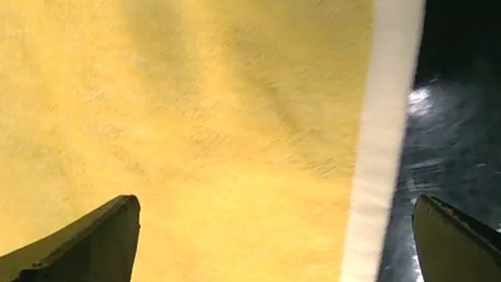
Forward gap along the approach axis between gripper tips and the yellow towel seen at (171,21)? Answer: 68 millimeters.
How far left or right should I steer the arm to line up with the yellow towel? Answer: 37 millimeters to the left.
